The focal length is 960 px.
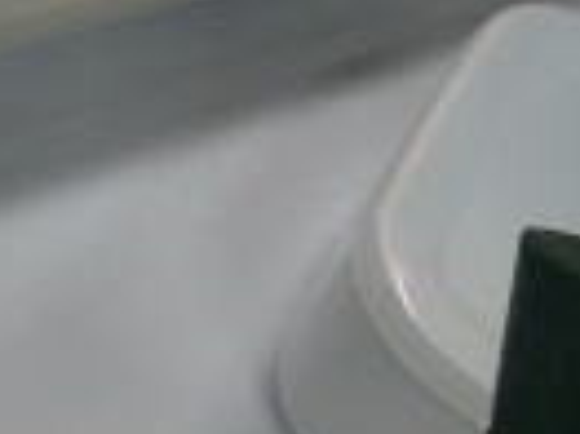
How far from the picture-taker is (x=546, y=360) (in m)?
0.108

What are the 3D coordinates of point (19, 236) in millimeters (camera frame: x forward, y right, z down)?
(229, -66, 5)

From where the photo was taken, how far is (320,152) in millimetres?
289

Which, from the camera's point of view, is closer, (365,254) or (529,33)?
(365,254)

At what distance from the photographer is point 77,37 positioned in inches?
10.91

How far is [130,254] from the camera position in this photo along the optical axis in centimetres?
23.9

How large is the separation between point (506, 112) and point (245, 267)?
74 millimetres

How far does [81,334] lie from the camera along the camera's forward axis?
0.220 meters

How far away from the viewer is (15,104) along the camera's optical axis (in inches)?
9.97

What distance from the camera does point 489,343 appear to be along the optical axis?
0.599ft

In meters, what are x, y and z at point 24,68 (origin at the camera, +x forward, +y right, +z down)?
(0.262, -0.073, -0.041)

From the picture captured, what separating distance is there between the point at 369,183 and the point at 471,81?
0.234 feet

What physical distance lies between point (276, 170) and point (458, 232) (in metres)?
0.091

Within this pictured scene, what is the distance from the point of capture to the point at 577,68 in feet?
0.797

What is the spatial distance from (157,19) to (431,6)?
0.348ft

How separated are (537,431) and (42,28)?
0.191 m

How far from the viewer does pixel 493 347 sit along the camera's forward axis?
0.183 metres

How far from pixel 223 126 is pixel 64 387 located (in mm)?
100

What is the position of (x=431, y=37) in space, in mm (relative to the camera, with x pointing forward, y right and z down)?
(343, 46, -59)
